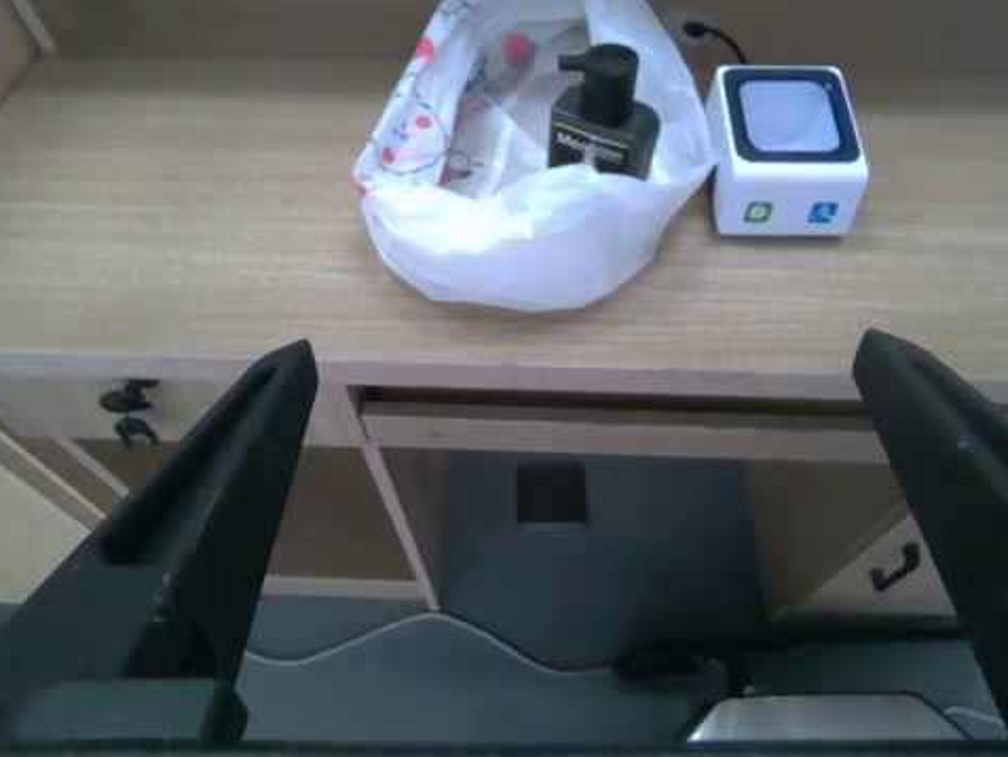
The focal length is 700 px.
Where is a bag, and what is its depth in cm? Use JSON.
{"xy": [518, 187], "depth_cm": 41.8}
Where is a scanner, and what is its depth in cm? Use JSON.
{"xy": [791, 151], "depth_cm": 47.3}
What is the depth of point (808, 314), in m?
0.472
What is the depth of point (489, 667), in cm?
103.0
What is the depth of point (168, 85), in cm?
60.1
